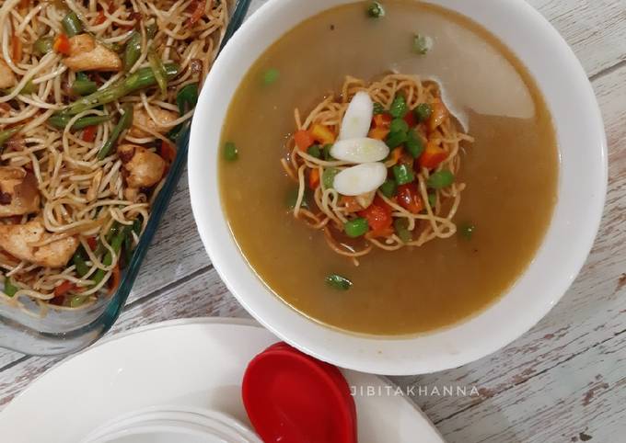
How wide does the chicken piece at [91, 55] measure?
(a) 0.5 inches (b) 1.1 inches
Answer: a
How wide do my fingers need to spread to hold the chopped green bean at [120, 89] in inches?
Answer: 0.3 inches
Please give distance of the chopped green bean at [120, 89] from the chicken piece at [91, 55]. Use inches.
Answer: 0.8 inches
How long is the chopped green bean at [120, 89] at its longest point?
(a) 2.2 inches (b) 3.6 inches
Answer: a
